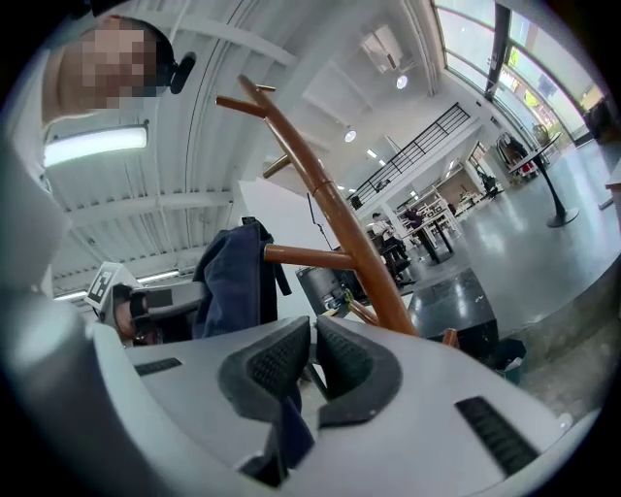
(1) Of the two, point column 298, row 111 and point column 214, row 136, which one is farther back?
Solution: point column 298, row 111
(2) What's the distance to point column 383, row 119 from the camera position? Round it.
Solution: approx. 4.4 meters
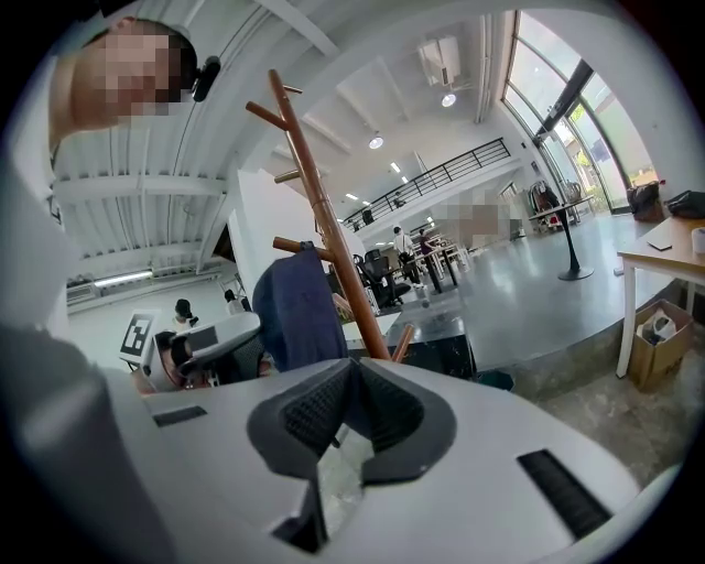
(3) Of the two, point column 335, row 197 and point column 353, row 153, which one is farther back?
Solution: point column 335, row 197
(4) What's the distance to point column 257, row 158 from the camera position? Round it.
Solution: approx. 1.4 meters
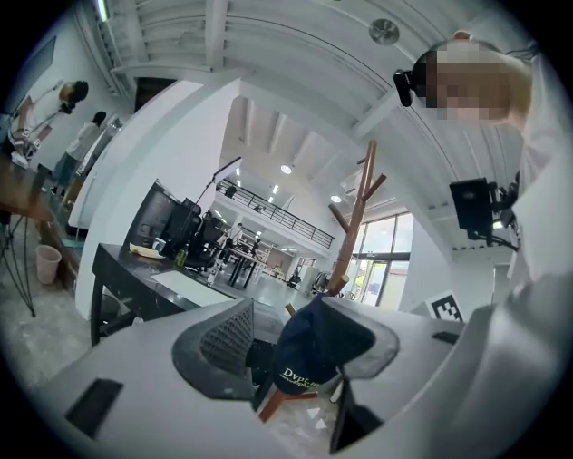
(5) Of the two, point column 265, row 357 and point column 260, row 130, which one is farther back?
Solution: point column 260, row 130
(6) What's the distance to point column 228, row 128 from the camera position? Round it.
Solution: approx. 5.7 meters
